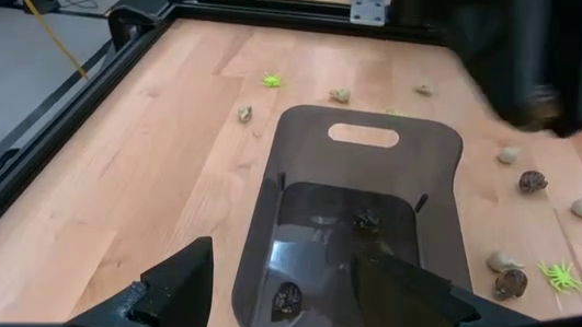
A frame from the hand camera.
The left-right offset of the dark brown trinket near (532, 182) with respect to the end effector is 25.7 cm to the right.
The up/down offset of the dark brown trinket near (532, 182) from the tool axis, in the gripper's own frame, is 4.3 cm down.
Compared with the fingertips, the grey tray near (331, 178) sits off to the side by 6.8 cm to the right.
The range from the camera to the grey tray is 33.6 cm.
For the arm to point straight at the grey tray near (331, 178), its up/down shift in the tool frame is 4.2 cm down.
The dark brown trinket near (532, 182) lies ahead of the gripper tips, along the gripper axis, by 22.2 cm.
